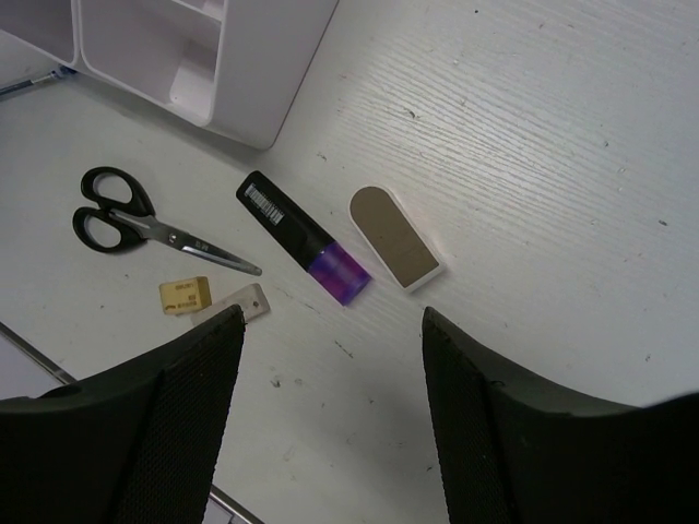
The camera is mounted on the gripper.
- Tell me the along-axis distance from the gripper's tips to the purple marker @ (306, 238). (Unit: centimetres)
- 10.2cm
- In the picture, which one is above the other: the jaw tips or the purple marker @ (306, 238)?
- the purple marker @ (306, 238)
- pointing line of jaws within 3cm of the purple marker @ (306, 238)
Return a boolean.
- false
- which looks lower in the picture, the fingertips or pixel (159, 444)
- pixel (159, 444)
